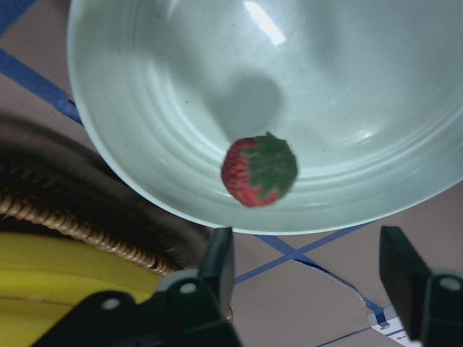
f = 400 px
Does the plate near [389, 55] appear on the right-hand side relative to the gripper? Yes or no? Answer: Yes
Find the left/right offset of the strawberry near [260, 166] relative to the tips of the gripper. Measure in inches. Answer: Estimate: 0.8 in left.
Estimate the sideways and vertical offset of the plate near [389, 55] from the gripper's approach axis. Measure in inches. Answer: Move the gripper 1.3 in right and 2.8 in up.
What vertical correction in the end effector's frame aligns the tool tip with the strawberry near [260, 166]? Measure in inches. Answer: Move the gripper 1.1 in up.
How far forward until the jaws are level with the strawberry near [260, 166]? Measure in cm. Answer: 0.9 cm forward.
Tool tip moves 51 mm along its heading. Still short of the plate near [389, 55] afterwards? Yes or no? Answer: No
